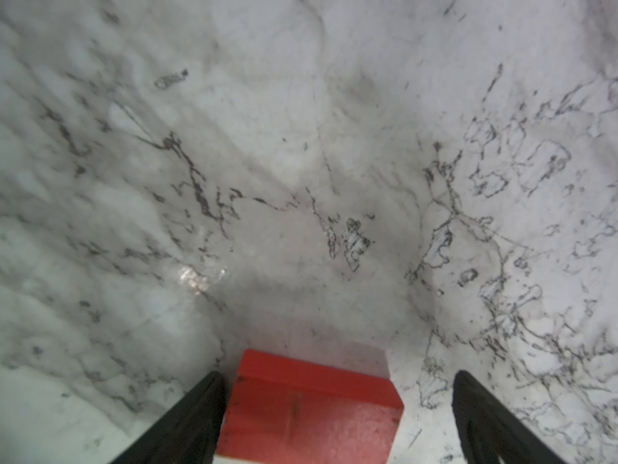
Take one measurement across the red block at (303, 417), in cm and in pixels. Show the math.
Actual span ≈ 5.5 cm
Edge pixels: (229, 401), (394, 437)
Span in the image = √((394 - 229)² + (437 - 401)²) = 169 px
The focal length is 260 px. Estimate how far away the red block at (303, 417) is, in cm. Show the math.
Distance from the camera = focal length · actual span / span in the image = 260 · 5.5 / 169 = 8.5 cm
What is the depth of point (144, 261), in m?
0.082
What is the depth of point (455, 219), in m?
0.093
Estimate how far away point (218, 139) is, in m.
0.079
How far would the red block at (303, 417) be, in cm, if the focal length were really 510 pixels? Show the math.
Distance from the camera = focal length · actual span / span in the image = 510 · 5.5 / 169 = 16.6 cm
